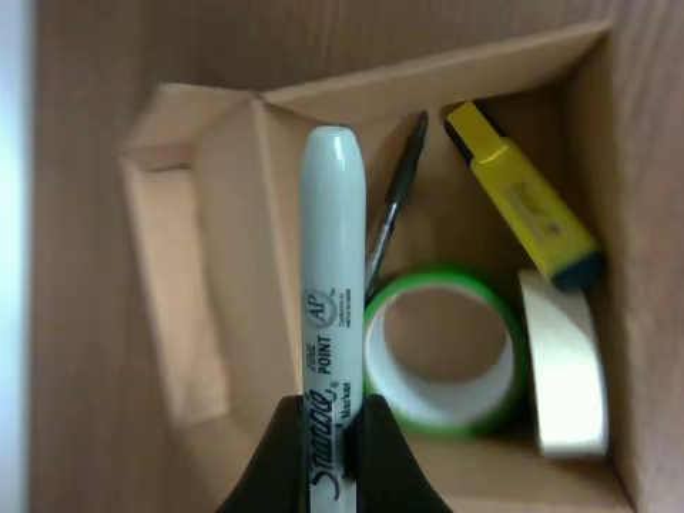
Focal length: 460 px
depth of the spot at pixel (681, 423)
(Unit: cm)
Approximately 26.2 centimetres.

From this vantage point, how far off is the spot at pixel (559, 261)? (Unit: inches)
The camera is 7.8 inches from the spot at pixel (559, 261).

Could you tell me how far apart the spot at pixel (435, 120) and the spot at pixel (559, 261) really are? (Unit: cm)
It's about 11.6 centimetres.

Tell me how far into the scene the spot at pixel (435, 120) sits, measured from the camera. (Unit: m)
It's 0.270 metres away.

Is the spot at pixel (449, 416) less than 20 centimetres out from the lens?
No.

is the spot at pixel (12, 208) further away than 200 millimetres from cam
Yes.

